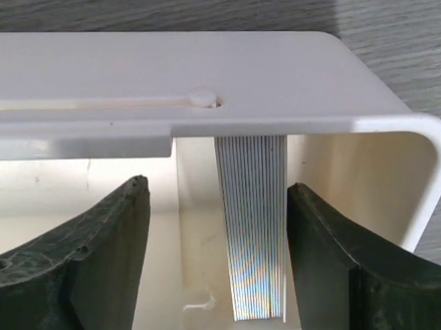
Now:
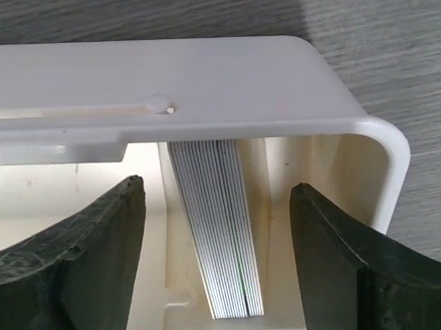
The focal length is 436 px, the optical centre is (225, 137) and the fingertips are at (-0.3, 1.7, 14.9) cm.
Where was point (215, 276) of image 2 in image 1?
[243, 276]
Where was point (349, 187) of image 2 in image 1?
[390, 186]
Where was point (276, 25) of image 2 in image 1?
[307, 21]
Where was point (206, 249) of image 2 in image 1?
[237, 248]
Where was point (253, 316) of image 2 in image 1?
[275, 318]
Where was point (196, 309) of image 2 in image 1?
[216, 311]
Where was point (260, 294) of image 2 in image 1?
[285, 295]
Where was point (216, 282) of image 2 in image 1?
[243, 282]
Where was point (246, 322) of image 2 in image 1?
[268, 324]
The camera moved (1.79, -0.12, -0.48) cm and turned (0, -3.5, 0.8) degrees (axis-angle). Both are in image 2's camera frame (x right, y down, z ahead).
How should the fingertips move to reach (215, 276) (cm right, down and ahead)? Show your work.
Match in image 1: (243, 276)
Lens distortion: small
With the camera's turn undone = (243, 276) rotated by (0, 3.5, -0.8) degrees = (272, 276)
Disparity in x = 272 - 215 = 57 px
Pixels from centre = 272 - 225 = 47 px
Depth = (focal length * move right - pixels from centre * move ahead) / disparity = (436 * 1.79 - 47 * (-0.48)) / 57 = (780.44 - (-22.56)) / 57 = 803 / 57 = 14.1 cm
Right of the camera = (x - centre x) * depth / focal length = (215 - 225) * 14.1 / 436 = -0.3 cm
Down from the camera = (y - centre y) * depth / focal length = (276 - 137) * 14.1 / 436 = 4.5 cm
Offset = (right, down, depth) - fingertips = (-0.3, 4.5, 14.1) - (-0.3, 1.7, 14.9) = (0.0, 2.8, -0.8) cm
Between the fingers? maybe
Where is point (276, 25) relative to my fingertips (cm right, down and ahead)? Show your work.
Match in image 1: (307, 21)
Lens distortion: small
With the camera's turn undone = (307, 21) rotated by (0, 3.5, -0.8) degrees = (333, 18)
Disparity in x = 333 - 276 = 57 px
Pixels from centre = 333 - 225 = 108 px
Depth = (focal length * move right - pixels from centre * move ahead) / disparity = (436 * 1.79 - 108 * (-0.48)) / 57 = (780.44 - (-51.84)) / 57 = 832.28 / 57 = 14.6 cm
Right of the camera = (x - centre x) * depth / focal length = (276 - 225) * 14.6 / 436 = 1.7 cm
Down from the camera = (y - centre y) * depth / focal length = (25 - 137) * 14.6 / 436 = -3.8 cm
Offset = (right, down, depth) - fingertips = (1.7, -3.8, 14.6) - (-0.3, 1.7, 14.9) = (2.0, -5.5, -0.3) cm
Between the fingers? no
